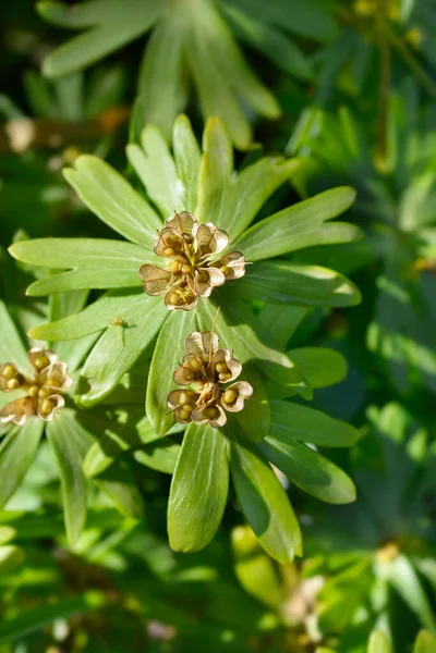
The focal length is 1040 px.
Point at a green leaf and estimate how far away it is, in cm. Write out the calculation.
Pixel: (263, 500)
Endpoints: (229, 424), (291, 562)
Apparent size = √((291 - 229)² + (562 - 424)²) = 151 px
Physical size ≈ 3.5 cm
Distance = focal length × physical size / apparent size = 1040 × 3.5 / 151 = 24.1 cm
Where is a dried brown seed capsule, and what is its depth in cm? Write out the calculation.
Pixel: (190, 261)
Endpoints: (152, 295), (225, 232)
Apparent size = √((225 - 152)² + (295 - 232)²) = 96 px
Physical size ≈ 2.2 cm
Distance = focal length × physical size / apparent size = 1040 × 2.2 / 96 = 23.8 cm
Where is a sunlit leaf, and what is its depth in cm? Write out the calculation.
Pixel: (197, 489)
Endpoints: (188, 551), (208, 426)
Apparent size = √((208 - 188)² + (551 - 426)²) = 127 px
Physical size ≈ 2.9 cm
Distance = focal length × physical size / apparent size = 1040 × 2.9 / 127 = 23.7 cm
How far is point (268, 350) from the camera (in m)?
0.239
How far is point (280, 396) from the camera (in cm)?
24.5
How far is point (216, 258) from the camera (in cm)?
24.2
